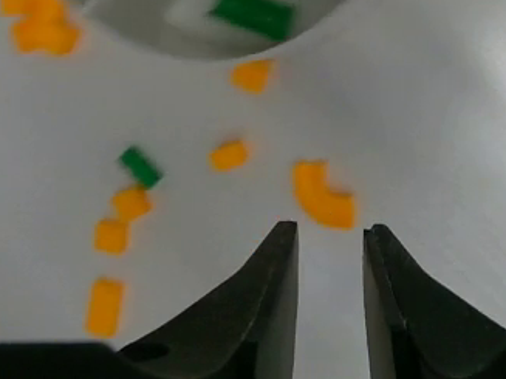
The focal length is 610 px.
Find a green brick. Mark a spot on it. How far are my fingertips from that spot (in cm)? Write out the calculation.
Where the fingertips would meet: at (329, 236), depth ≈ 14.9 cm
Green brick: at (135, 160), depth ≈ 32.6 cm
Forward = object depth - fingertip depth = 32.6 - 14.9 = 17.7 cm
Right of the fingertips ≈ -10.7 cm
Down from the fingertips ≈ -1.5 cm
Distance = √(forward² + right² + down²) = √(17.7² + (-10.7)² + (-1.5)²) = 20.7 cm
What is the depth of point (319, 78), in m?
0.307
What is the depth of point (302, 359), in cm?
33.8
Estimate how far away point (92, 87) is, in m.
0.328
